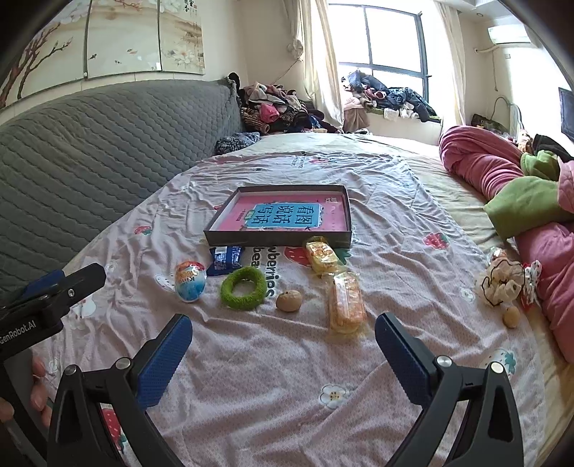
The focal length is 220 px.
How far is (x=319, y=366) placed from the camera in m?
0.221

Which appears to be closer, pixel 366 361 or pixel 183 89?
pixel 366 361

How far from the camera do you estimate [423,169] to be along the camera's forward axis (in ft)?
2.531

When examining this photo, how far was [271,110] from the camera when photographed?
5.387ft

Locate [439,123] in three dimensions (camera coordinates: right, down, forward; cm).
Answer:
(206.3, -170.9, 203.0)

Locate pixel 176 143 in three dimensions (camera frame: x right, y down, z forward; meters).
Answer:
(-0.570, -0.564, 0.953)

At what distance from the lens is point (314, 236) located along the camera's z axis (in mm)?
397

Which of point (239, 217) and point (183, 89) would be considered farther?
point (183, 89)

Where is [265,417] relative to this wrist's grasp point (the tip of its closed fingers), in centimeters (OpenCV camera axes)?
(-2.1, 13.1, 4.7)

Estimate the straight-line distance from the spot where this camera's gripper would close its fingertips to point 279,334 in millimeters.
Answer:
146

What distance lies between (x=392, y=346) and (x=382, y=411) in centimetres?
15.5

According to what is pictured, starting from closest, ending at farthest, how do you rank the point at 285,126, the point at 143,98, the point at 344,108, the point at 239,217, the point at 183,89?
the point at 239,217 → the point at 143,98 → the point at 183,89 → the point at 285,126 → the point at 344,108

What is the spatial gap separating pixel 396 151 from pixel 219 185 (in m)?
0.983

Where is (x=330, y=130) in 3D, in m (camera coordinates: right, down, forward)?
(0.477, -1.249, 2.013)

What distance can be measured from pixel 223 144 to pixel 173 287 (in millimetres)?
1229

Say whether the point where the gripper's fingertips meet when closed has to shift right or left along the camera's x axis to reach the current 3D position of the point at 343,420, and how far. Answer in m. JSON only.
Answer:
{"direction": "right", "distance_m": 0.057}

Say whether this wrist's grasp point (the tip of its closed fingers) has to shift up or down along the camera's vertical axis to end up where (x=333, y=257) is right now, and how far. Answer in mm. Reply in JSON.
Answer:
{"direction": "up", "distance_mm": 26}

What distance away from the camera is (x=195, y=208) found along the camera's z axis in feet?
1.987

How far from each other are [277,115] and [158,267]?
1772 mm

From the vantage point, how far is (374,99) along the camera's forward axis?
2177 mm

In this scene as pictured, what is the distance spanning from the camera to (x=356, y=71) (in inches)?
86.63

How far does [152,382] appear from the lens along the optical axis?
0.207 feet

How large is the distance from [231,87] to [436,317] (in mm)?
2076

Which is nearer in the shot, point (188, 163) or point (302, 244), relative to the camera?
point (302, 244)

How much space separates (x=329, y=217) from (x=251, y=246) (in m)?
0.187

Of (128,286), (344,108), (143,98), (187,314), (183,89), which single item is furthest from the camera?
(344,108)

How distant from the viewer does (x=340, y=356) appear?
230 mm
